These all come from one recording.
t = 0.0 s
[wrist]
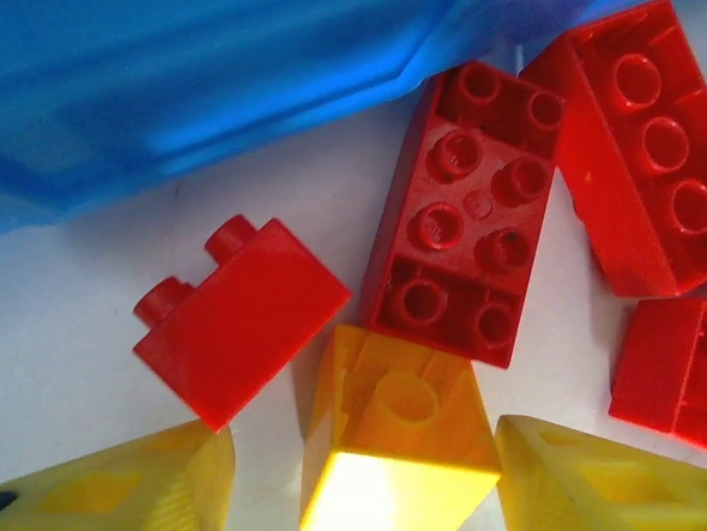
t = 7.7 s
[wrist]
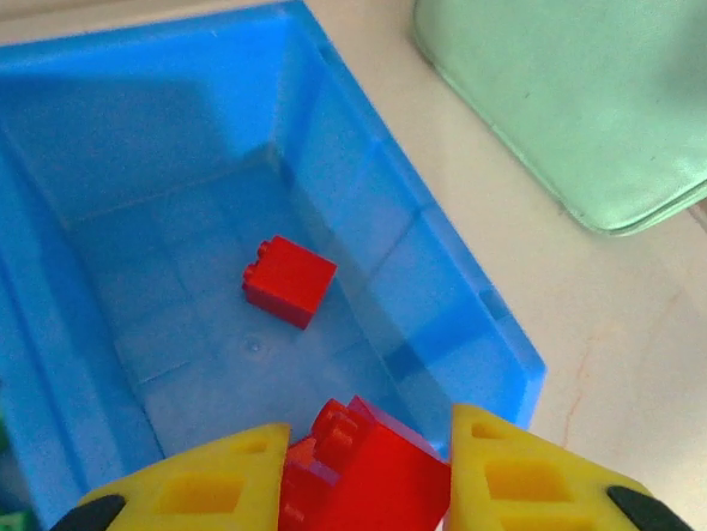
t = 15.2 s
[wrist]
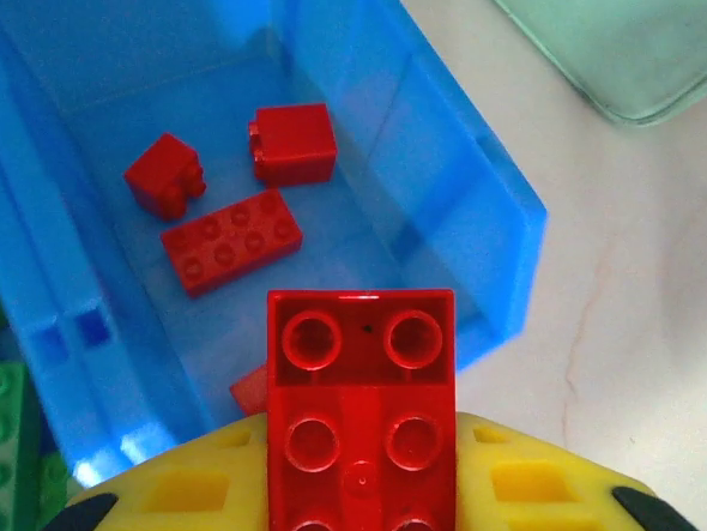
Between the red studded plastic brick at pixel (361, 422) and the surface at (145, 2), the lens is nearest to the red studded plastic brick at pixel (361, 422).
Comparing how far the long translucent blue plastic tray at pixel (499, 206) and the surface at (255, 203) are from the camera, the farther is the surface at (255, 203).
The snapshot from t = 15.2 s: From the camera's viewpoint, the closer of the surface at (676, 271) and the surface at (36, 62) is the surface at (36, 62).
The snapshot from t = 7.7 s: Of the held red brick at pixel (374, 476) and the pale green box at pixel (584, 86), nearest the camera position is the held red brick.
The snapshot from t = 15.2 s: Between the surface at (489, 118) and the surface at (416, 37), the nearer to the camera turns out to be the surface at (416, 37).
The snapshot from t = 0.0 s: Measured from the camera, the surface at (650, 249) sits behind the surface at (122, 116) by 4.1cm.
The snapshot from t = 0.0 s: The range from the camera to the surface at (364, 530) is 9.1cm.
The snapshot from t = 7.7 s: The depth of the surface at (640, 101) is 28.4cm.
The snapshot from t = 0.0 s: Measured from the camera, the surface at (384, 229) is 10.7cm away.
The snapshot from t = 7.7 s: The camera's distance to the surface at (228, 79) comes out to 22.4cm.
